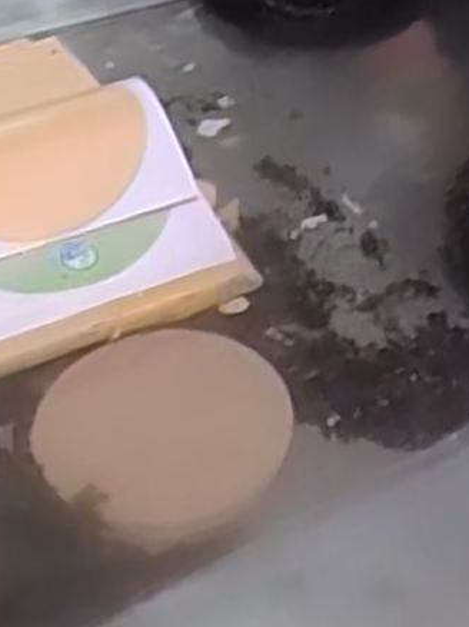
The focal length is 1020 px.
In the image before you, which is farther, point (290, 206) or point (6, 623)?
point (290, 206)

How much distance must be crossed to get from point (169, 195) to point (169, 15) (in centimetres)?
35.5

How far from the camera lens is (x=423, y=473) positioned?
0.53 metres

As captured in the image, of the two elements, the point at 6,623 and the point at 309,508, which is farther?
the point at 309,508

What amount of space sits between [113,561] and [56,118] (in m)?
0.30

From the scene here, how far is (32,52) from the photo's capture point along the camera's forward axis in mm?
842

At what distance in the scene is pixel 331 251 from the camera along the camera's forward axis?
2.184 ft

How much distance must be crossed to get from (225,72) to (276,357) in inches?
13.17

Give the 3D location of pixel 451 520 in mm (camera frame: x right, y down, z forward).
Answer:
(108, 103, 501)

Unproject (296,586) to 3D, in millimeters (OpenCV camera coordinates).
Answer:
(30, 131, 485)

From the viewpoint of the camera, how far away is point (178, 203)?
0.63m

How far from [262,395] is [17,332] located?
0.472 ft

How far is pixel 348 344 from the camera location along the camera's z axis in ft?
1.97

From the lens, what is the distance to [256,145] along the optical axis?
0.76 m

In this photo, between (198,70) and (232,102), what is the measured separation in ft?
0.20

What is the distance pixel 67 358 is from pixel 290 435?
140mm

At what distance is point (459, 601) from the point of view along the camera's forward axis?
1.532ft

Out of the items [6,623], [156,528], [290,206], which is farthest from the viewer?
[290,206]

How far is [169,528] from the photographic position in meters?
0.51

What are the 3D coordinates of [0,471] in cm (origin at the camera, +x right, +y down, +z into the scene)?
(-11.8, 8.0, 51.6)

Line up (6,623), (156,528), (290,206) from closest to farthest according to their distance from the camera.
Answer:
(6,623), (156,528), (290,206)

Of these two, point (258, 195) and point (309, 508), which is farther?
point (258, 195)

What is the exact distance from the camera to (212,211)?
634mm
